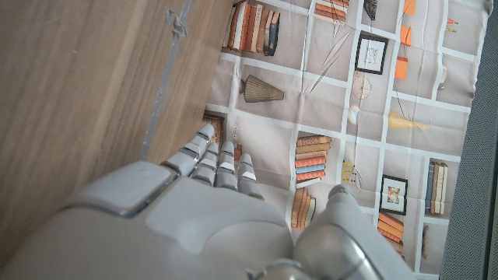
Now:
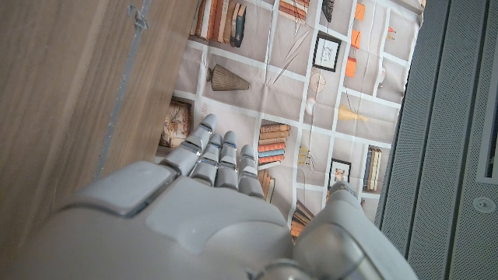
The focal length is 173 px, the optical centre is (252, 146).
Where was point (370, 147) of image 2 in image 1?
[432, 160]
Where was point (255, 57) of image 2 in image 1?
[290, 65]
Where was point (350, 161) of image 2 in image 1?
[406, 178]
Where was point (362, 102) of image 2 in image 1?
[418, 107]
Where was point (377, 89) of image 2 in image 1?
[437, 91]
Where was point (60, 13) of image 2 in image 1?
[92, 11]
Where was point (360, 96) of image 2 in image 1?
[415, 100]
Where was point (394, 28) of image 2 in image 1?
[454, 19]
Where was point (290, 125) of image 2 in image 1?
[331, 137]
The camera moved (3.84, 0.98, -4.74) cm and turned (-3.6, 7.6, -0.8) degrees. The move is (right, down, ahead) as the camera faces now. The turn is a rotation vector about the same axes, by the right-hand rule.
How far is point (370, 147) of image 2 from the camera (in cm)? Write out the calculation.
Match in image 1: (432, 160)
Lens distortion: small
Without the rotation = (432, 160) rotated by (3.6, -7.6, 0.8) degrees = (389, 150)
Disparity in x = 389 - 370 = 19 px
Pixels from centre = 389 - 252 = 137 px
Depth = (focal length · move right - pixels from centre · move ahead) / disparity = (173 · 3.84 - 137 · (-4.74)) / 19 = (664.32 - (-649.38)) / 19 = 1313.7 / 19 = 69.1 cm
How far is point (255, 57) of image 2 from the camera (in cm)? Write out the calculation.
Match in image 1: (290, 65)
Lens distortion: small, but non-square pixels can throw off triangulation
Depth ≈ 56.7 cm
